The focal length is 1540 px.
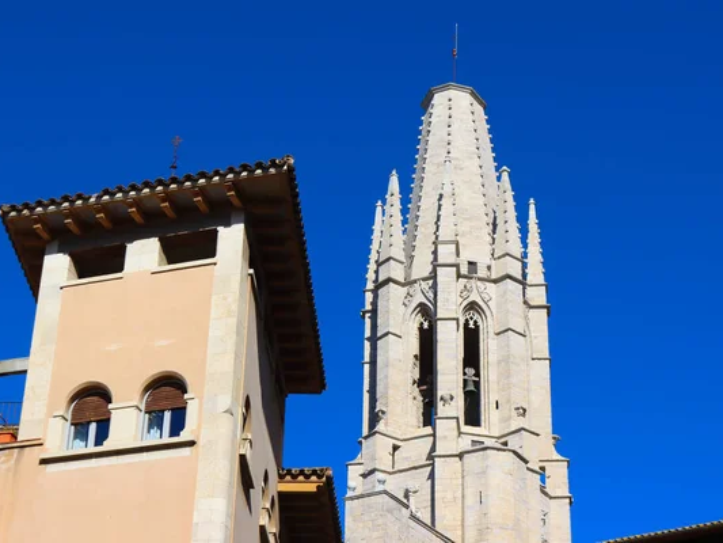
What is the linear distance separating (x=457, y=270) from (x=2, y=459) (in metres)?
51.9

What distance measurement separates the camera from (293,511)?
26.8m

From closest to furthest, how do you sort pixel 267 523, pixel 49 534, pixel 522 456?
pixel 49 534 → pixel 267 523 → pixel 522 456

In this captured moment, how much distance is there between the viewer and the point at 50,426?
2180 cm

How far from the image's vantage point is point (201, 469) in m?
20.6

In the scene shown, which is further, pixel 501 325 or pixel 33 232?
pixel 501 325

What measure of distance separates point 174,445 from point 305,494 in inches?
228

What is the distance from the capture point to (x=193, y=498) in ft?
67.0

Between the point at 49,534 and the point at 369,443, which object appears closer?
the point at 49,534

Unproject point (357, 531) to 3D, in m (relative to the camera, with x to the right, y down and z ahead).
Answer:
(-0.14, 9.03, 53.44)

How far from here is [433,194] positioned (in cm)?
7770

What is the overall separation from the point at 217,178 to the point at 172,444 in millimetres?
4126

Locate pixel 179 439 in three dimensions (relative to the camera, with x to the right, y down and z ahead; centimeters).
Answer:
(-248, 228, 2094)

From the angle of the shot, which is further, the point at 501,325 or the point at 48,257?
the point at 501,325

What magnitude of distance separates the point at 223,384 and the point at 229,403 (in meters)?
0.32

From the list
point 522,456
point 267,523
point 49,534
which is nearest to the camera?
point 49,534

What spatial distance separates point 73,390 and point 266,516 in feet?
13.5

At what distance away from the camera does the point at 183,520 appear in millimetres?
20303

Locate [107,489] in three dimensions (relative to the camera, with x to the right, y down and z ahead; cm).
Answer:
(-344, 296, 2086)

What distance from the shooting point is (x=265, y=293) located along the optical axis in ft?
81.7

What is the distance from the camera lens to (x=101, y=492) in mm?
20861

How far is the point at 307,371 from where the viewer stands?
27871mm

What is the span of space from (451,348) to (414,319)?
3.78 meters
